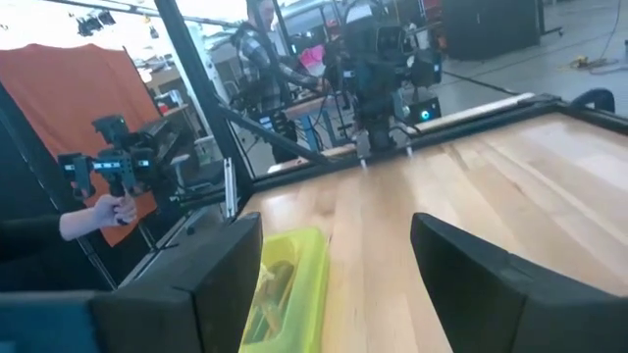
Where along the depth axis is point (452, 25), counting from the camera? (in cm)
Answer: 457.6 centimeters.
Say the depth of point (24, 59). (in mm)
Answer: 1582 millimeters.
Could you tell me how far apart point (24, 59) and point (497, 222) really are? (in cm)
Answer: 215.5 centimeters.
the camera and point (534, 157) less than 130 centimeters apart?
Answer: Yes.
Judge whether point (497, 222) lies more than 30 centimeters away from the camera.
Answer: Yes.
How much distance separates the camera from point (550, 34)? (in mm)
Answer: 4474 millimeters.
